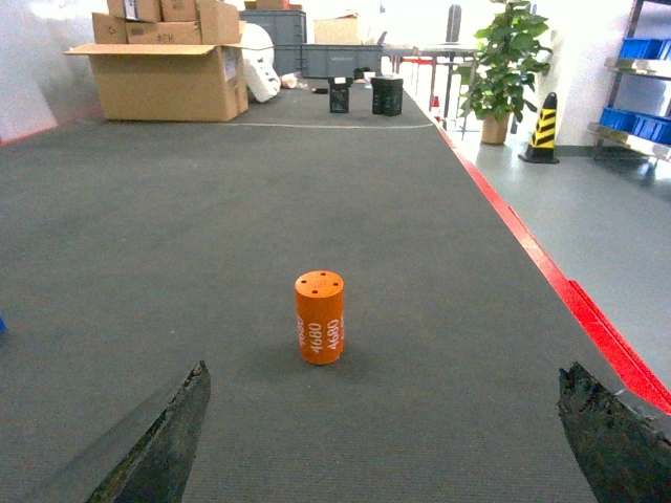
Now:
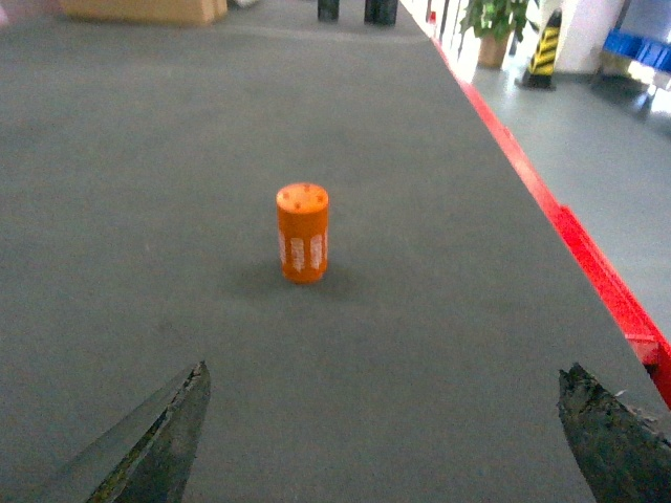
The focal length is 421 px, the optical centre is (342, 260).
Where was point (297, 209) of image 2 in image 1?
[314, 294]
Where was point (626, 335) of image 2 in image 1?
hidden
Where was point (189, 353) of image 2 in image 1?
[211, 437]
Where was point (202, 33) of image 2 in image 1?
[226, 128]
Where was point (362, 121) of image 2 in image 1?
[373, 204]
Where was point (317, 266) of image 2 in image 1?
[334, 348]
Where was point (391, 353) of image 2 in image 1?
[408, 435]
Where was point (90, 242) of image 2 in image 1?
[120, 327]
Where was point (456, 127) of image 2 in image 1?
[462, 207]
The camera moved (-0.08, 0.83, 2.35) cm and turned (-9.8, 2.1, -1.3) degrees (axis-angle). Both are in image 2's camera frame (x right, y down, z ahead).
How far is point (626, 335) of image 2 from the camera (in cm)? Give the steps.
In image 1: hidden, so can't triangulate
Depth by eye ≈ 35.5 cm
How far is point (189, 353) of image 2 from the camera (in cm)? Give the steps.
In image 1: (211, 437)
Lens distortion: small
With the camera's turn undone = (211, 437) rotated by (9.8, -2.1, 1.3) degrees = (198, 356)
Parallax in x = 198 − 189 = 9 px, too small to triangulate
Depth by eye ≈ 32.2 cm
